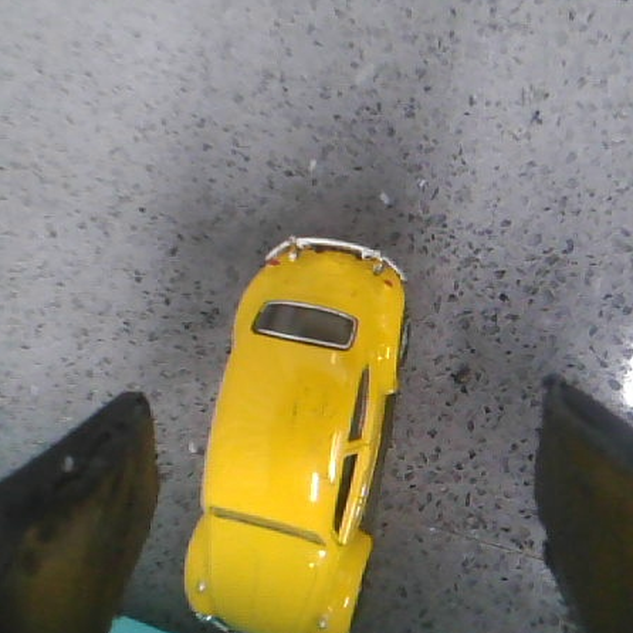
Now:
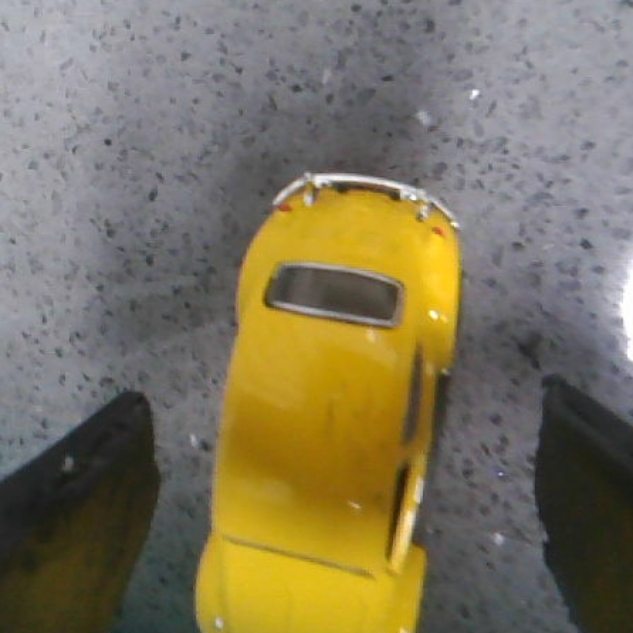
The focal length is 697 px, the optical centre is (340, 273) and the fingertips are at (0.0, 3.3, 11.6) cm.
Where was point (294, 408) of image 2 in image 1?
[268, 409]
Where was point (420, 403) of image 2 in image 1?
[367, 410]
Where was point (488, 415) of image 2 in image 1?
[427, 429]
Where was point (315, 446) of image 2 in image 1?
[282, 438]
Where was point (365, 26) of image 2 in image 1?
[343, 130]
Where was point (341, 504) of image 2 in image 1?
[301, 484]
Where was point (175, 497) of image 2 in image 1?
[173, 494]
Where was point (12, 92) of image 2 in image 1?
[70, 170]
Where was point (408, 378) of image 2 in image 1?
[356, 387]
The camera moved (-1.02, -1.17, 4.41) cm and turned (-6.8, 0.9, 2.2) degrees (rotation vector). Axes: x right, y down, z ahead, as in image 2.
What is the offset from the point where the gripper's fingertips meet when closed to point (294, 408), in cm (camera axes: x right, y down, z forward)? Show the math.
Same point in image 1: (268, 409)
Lens distortion: small
Without the rotation = (268, 409) rotated by (6.8, -0.9, -2.2) degrees = (262, 328)
Shift in y = 328 - 408 = -80 px
Pixels from centre = 328 - 273 = 55 px
Depth = (focal length * move down - pixels from centre * move ahead) / shift = (697 * (-1.17) - 55 * 4.41) / (-80) = (-815.49 - 242.55) / (-80) = -1058.04 / (-80) = 13.2 cm
Right of the camera = (x - centre x) * depth / focal length = (294 - 340) * 13.2 / 697 = -0.9 cm
Down from the camera = (y - centre y) * depth / focal length = (408 - 273) * 13.2 / 697 = 2.6 cm
Offset = (right, down, depth) - fingertips = (-0.9, 2.6, 13.2) - (0.0, 3.3, 11.6) = (-0.9, -0.7, 1.6) cm
Between the fingers? no
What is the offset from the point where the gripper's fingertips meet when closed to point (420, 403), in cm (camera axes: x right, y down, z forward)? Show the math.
Same point in image 1: (367, 410)
Lens distortion: small
Without the rotation = (367, 410) rotated by (6.8, -0.9, -2.2) degrees = (359, 325)
Shift in y = 325 - 403 = -78 px
Pixels from centre = 325 - 273 = 52 px
Depth = (focal length * move down - pixels from centre * move ahead) / shift = (697 * (-1.17) - 52 * 4.41) / (-78) = (-815.49 - 229.32) / (-78) = -1044.81 / (-78) = 13.4 cm
Right of the camera = (x - centre x) * depth / focal length = (420 - 340) * 13.4 / 697 = 1.5 cm
Down from the camera = (y - centre y) * depth / focal length = (403 - 273) * 13.4 / 697 = 2.5 cm
Offset = (right, down, depth) - fingertips = (1.5, 2.5, 13.4) - (0.0, 3.3, 11.6) = (1.5, -0.8, 1.8) cm
Between the fingers? no
